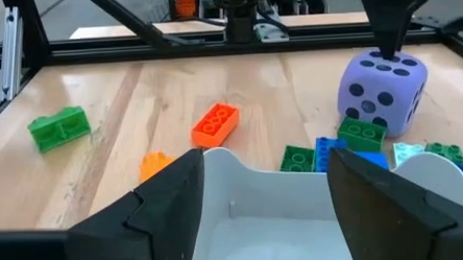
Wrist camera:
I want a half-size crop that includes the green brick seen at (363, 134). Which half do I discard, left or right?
left
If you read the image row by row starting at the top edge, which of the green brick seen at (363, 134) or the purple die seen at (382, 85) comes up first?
the purple die
